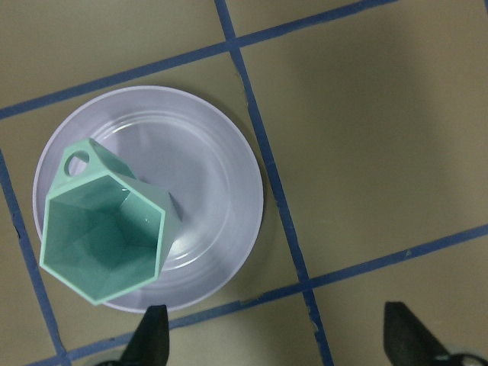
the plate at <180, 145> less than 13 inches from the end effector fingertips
Yes
